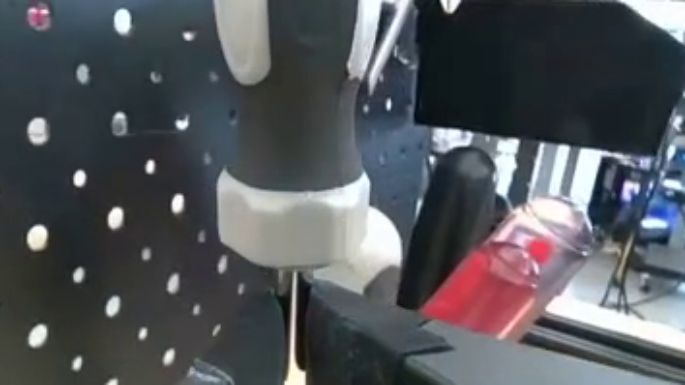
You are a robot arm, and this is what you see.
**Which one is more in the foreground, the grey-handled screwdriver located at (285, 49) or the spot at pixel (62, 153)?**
the grey-handled screwdriver located at (285, 49)

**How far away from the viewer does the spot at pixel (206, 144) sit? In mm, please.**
~180 millimeters

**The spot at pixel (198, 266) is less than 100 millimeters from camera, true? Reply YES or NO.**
NO

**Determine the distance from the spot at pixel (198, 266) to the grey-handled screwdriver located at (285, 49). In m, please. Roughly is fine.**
~0.12 meters

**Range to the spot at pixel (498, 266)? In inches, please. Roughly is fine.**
~8 inches

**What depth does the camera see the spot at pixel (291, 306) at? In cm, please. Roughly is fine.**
~10 centimeters

